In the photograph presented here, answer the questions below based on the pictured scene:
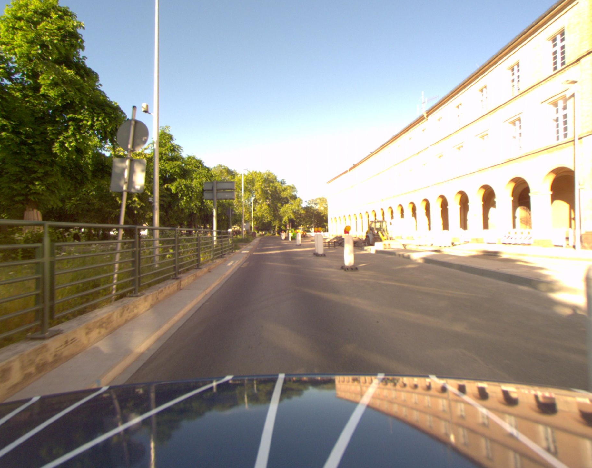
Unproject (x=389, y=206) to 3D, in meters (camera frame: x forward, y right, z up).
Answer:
(42.34, 12.99, 3.91)

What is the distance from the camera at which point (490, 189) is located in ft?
81.9

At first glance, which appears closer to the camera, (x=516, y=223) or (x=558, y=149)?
(x=558, y=149)

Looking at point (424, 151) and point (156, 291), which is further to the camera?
point (424, 151)

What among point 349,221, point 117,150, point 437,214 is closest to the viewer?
point 117,150

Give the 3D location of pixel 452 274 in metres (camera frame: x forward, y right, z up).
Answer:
(9.48, 4.82, -1.26)

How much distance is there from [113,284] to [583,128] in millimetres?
21976

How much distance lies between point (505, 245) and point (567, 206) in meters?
4.34

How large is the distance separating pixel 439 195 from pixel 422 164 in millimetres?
5133

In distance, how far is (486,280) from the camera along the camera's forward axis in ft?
27.3

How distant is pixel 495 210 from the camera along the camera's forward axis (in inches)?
1075

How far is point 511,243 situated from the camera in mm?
21217

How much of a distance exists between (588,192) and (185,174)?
26.7 meters

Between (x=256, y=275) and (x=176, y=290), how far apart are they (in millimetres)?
3813

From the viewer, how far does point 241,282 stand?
9.03 m

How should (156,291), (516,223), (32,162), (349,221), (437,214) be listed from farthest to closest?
(349,221), (437,214), (516,223), (32,162), (156,291)

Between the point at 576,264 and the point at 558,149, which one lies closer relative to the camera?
the point at 576,264

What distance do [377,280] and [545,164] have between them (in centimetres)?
1667

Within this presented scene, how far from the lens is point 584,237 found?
1596 cm

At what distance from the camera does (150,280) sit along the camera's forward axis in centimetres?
673

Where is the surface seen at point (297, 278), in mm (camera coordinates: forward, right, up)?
(9540, 2, -1423)

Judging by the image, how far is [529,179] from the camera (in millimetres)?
19495

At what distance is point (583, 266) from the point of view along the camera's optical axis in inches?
487
